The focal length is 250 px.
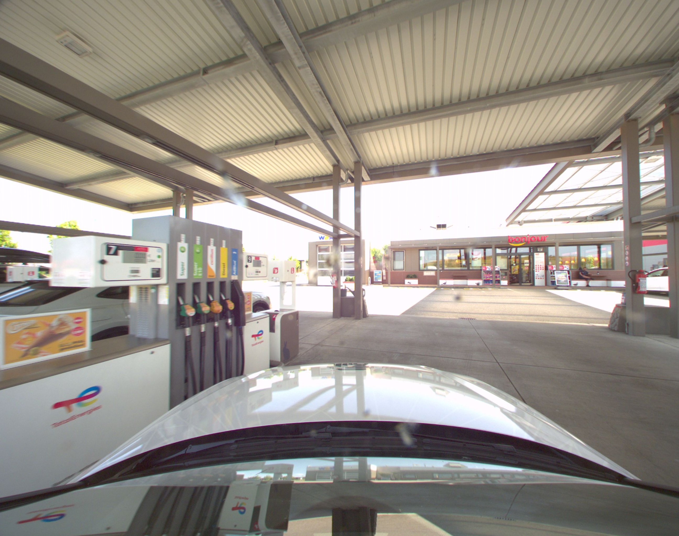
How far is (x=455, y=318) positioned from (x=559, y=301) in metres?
7.00

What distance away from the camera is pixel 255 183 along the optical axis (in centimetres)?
317

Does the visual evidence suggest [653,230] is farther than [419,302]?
Yes

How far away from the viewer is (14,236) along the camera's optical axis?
19138 millimetres

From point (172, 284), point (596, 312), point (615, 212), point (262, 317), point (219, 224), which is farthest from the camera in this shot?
point (615, 212)

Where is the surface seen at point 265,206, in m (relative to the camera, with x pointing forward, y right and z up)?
(4.43, -1.38, 1.03)

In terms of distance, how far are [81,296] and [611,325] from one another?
1000 centimetres

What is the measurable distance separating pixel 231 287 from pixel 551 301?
13385mm

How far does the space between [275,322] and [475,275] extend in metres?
19.1

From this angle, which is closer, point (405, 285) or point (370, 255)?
point (405, 285)

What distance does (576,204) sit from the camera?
15.2m

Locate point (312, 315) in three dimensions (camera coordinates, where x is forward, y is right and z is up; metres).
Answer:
(8.13, -1.03, -1.54)

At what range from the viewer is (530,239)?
1843 centimetres

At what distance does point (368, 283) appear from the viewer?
2133cm

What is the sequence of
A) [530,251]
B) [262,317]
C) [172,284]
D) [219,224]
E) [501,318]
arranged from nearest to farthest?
[172,284], [219,224], [262,317], [501,318], [530,251]

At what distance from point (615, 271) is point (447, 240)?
10.6 meters

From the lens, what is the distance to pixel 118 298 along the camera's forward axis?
326 centimetres

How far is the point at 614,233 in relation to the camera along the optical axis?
1686 centimetres

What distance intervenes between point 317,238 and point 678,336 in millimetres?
19604

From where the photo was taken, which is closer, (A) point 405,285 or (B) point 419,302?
(B) point 419,302

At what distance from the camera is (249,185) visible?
316cm

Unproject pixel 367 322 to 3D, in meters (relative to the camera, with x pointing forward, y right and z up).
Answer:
(7.02, 0.65, -1.53)

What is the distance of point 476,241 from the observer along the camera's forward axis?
64.3 feet
